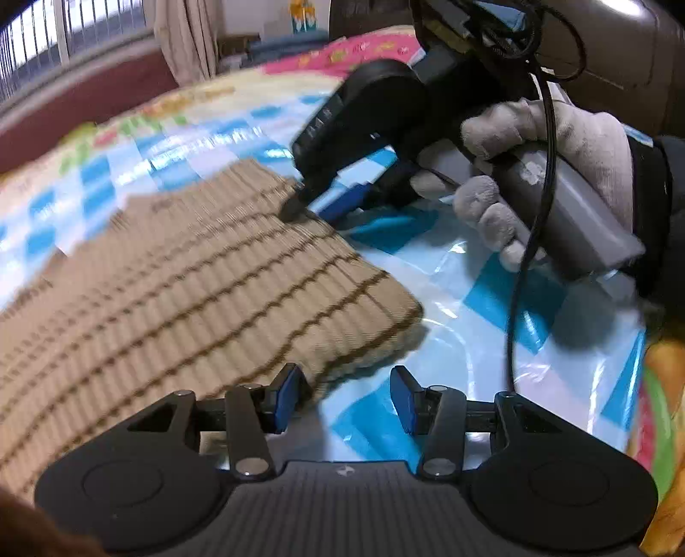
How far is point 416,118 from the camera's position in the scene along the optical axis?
156 mm

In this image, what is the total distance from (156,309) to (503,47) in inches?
10.03

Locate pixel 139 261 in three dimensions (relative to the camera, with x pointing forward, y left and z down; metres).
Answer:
(0.222, 0.171, -0.030)

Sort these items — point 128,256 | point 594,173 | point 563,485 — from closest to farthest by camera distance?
point 563,485, point 594,173, point 128,256

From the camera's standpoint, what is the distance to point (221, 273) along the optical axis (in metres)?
0.21

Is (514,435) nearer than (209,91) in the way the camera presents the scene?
Yes

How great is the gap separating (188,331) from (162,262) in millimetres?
78

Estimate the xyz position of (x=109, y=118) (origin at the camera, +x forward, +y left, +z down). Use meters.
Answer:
(1.237, 1.366, -1.036)

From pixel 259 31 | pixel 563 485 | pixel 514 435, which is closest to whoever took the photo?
pixel 563 485

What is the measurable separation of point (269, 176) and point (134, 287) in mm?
162

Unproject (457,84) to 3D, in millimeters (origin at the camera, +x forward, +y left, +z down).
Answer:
(135, -60, -114)

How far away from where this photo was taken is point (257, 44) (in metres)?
1.15

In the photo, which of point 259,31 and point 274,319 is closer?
point 274,319

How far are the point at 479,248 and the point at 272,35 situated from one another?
81.42 inches

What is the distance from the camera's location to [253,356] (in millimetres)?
168

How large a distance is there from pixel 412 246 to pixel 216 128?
0.39 meters

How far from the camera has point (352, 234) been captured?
0.24 m

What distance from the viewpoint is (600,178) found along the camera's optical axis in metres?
0.11

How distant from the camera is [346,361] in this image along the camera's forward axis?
0.17 meters

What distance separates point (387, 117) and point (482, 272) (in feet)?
0.38

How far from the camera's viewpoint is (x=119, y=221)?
26.6cm

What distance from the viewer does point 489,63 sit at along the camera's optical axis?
11.1 cm

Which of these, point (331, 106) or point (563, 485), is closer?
point (563, 485)
